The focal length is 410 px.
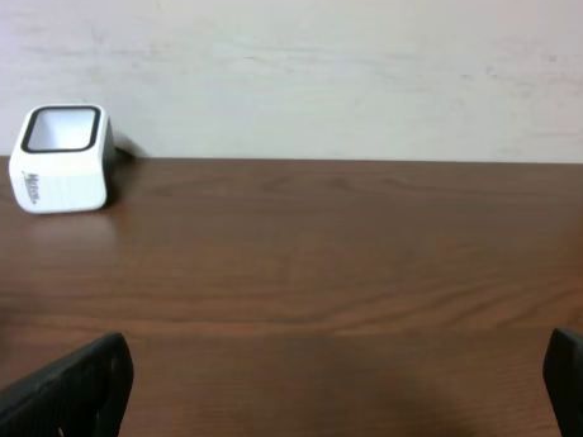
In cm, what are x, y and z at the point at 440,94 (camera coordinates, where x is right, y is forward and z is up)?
(21.2, 56.4, 17.6)

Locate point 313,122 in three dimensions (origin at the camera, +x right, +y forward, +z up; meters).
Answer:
(0.033, 0.584, 0.137)

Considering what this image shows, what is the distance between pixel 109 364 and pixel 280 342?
0.757ft

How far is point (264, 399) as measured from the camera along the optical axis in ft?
0.88

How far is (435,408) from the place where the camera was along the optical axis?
0.26 m

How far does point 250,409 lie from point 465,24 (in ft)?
1.71

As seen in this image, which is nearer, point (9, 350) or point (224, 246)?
point (9, 350)

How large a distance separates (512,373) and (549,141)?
0.46 m

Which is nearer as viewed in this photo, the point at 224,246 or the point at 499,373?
the point at 499,373

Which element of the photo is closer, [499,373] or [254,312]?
[499,373]

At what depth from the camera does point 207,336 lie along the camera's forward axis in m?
0.32

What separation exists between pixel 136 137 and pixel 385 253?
392 millimetres

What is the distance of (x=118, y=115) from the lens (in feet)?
1.90

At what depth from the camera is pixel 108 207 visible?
19.22 inches

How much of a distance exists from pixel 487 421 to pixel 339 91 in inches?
17.35

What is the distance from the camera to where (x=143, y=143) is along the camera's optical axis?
60.0 cm

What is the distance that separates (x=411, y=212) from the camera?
48.1 cm

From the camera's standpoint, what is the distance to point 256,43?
1.747 ft

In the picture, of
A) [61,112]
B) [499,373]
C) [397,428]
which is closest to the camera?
[397,428]

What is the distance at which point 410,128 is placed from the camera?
58.8 centimetres

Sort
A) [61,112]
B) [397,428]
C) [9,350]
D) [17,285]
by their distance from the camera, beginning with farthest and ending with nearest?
[61,112], [17,285], [9,350], [397,428]

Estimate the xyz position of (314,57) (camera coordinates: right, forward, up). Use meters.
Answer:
(0.032, 0.541, 0.212)

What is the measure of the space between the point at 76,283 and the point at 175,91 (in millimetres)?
297
